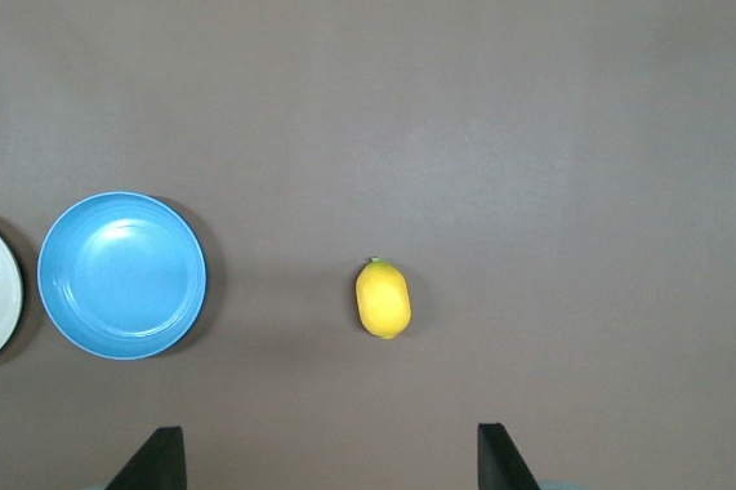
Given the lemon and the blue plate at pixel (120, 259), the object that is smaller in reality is the lemon.
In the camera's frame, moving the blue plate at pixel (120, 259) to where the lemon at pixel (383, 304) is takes 31.3 cm to the right, 4.8 cm down and 5.5 cm back.
